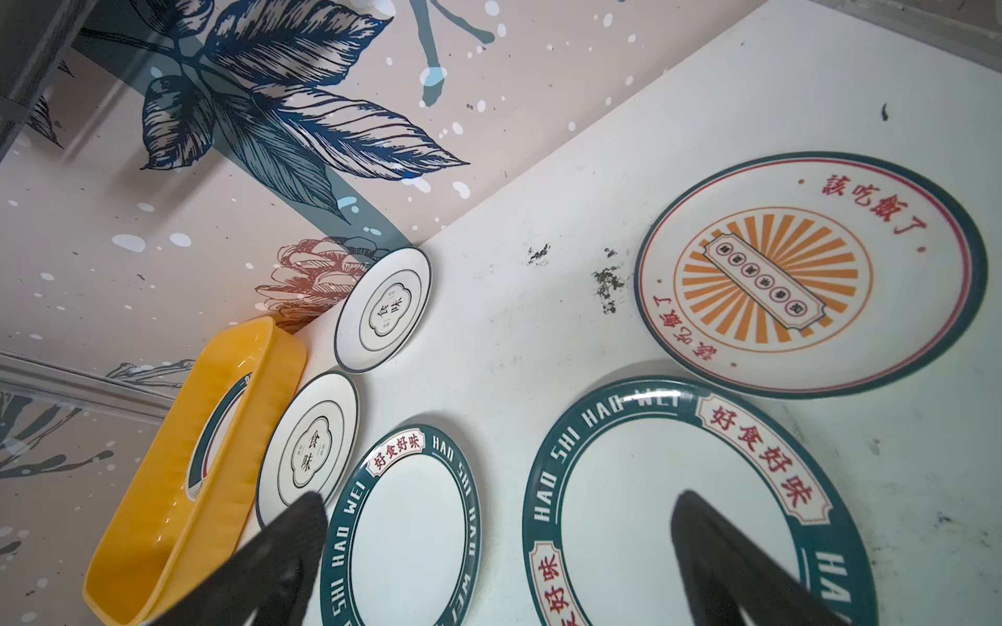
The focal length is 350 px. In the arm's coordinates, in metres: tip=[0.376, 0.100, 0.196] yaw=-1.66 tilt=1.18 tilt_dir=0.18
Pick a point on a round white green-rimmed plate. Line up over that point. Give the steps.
Round white green-rimmed plate: pixel (652, 437)
Where the gripper would land: (654, 546)
Offset right in the picture ≈ 0.015 m
Offset up in the picture ≈ 0.059 m
Picture right, in the arm's axes = (cos(yaw), sin(yaw)) = (cos(-1.66), sin(-1.66)) = (-0.089, -0.996)
Picture up, in the arm's axes = (-sin(yaw), cos(yaw)) = (0.996, -0.089)
Move = offset right × picture right + offset up × picture up = 0.015 × (-0.089, -0.996) + 0.059 × (0.996, -0.089) = (0.057, -0.020) m
New position = tip + move = (0.376, 0.100) + (0.057, -0.020) = (0.433, 0.080) m
Length of the move = √(0.057² + (-0.020)²) = 0.060 m
Lined up already (within 0.02 m)? 0.060 ≥ 0.02, so no
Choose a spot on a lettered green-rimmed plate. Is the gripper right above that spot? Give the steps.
Lettered green-rimmed plate: pixel (402, 549)
Where the gripper would land: (654, 546)
Offset right in the picture ≈ -0.214 m
Offset up in the picture ≈ 0.007 m
Picture right, in the arm's axes = (cos(yaw), sin(yaw)) = (cos(-1.66), sin(-1.66)) = (-0.089, -0.996)
Picture up, in the arm's axes = (-sin(yaw), cos(yaw)) = (0.996, -0.089)
Move = offset right × picture right + offset up × picture up = -0.214 × (-0.089, -0.996) + 0.007 × (0.996, -0.089) = (0.026, 0.213) m
New position = tip + move = (0.376, 0.100) + (0.026, 0.213) = (0.402, 0.313) m
Length of the move = √(0.026² + 0.213²) = 0.215 m
Lined up (within 0.02 m)? 0.215 ≥ 0.02, so no
